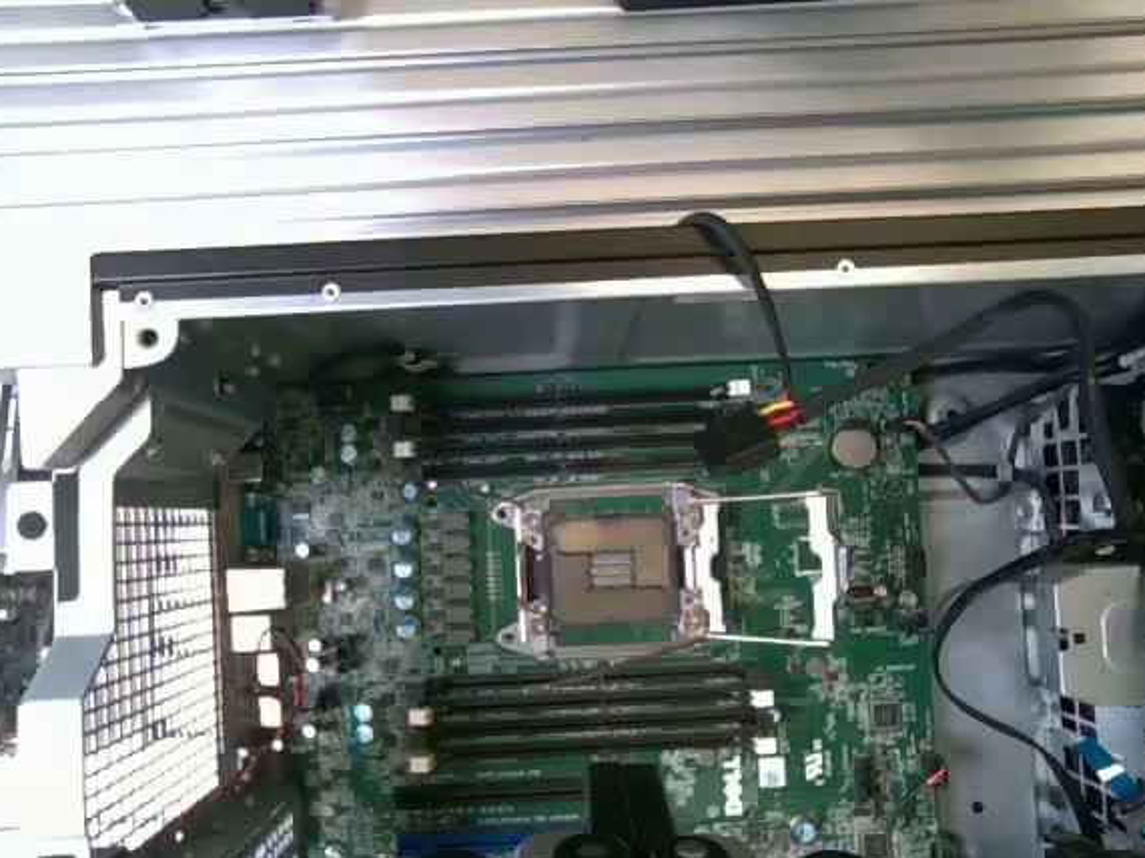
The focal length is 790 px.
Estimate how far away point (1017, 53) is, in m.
0.382
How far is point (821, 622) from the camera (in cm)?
31.1
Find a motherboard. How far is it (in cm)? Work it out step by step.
Location: (532, 596)
Endpoints: (296, 639), (923, 610)
Size in the image = √((923 − 296)² + (639 − 610)²) = 628 px
Real size ≈ 28.5 cm
Depth = focal length × real size ÷ size in the image = 790 × 28.5 ÷ 628 = 35.9 cm
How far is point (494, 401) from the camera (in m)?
0.360
